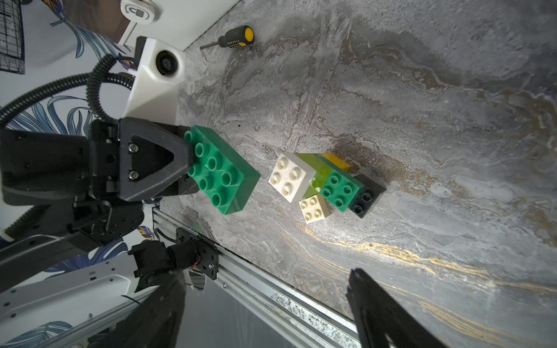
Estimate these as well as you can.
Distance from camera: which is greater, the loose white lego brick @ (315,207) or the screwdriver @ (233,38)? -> screwdriver
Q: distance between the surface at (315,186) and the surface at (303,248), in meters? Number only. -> 0.147
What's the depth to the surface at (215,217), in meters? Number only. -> 0.456
